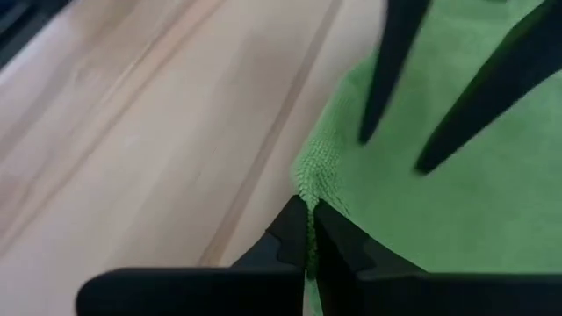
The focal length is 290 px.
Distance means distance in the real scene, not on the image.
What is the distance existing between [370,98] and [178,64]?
4.30 inches

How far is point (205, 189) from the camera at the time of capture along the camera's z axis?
13.9 centimetres

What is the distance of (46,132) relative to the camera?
136mm

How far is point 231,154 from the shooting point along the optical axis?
0.147 meters

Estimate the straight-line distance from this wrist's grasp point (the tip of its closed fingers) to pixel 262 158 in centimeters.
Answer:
4.8

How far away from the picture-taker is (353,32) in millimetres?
184

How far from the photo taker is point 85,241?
0.124 metres

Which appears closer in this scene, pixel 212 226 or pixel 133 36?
pixel 212 226

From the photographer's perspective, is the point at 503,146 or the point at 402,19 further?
the point at 503,146

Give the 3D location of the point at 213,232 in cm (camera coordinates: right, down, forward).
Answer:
(-3.2, 3.4, 13.3)

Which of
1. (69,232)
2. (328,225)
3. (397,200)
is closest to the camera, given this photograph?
(328,225)

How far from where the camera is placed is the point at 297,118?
15.8 centimetres

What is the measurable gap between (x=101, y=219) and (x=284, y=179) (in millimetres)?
87

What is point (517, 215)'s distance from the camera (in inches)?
5.89

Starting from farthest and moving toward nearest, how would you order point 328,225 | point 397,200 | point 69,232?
1. point 397,200
2. point 69,232
3. point 328,225

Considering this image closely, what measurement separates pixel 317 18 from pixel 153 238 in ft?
0.525

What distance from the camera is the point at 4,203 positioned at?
0.406ft

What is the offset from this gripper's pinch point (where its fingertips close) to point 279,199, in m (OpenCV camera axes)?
(-0.012, 0.002, 0.034)

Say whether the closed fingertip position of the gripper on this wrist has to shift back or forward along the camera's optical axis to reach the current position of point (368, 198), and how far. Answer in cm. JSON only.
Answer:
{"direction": "forward", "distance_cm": 3.6}

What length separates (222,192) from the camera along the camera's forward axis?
0.458 ft

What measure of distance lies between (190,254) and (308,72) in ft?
0.387

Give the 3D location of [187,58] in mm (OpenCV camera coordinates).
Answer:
(-53, -57, 160)

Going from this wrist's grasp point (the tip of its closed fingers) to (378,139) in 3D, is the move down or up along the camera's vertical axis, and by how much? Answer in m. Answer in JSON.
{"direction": "up", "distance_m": 0.029}

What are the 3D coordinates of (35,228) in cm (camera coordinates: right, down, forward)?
(-10.7, 3.0, 12.2)

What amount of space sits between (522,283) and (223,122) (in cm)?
13.6

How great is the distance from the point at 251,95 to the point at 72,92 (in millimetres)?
91

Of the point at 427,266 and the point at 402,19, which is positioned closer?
the point at 402,19
